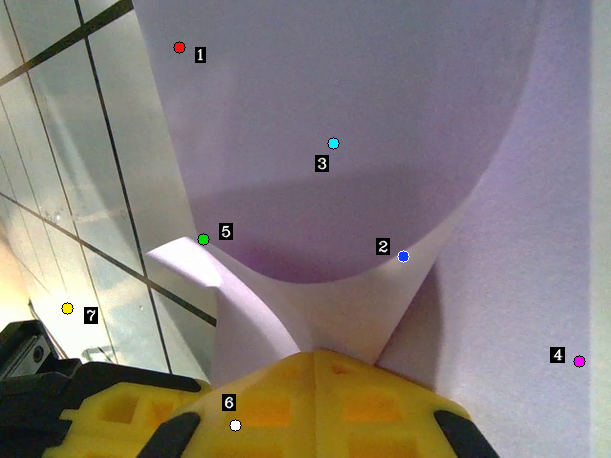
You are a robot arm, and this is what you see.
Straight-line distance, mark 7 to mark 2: 378 millimeters.
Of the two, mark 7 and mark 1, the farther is mark 7.
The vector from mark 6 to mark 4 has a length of 53 millimeters.
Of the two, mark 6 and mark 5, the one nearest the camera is mark 6.
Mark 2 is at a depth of 66 millimeters.
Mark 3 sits 70 millimeters from the camera.
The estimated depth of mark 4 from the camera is 51 millimeters.
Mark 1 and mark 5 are 54 millimeters apart.
